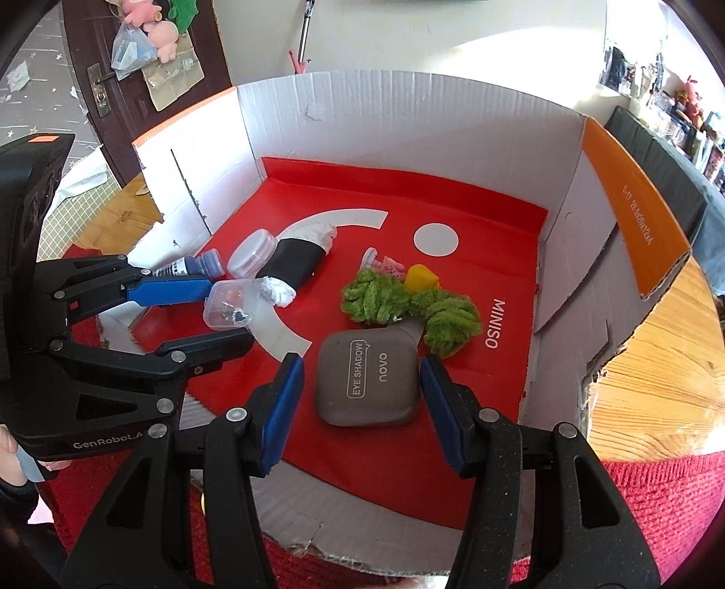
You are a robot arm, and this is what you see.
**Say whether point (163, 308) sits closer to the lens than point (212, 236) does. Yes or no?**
Yes

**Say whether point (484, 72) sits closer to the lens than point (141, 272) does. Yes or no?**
No

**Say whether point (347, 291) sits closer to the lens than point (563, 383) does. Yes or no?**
No

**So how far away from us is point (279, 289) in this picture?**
16.0 cm

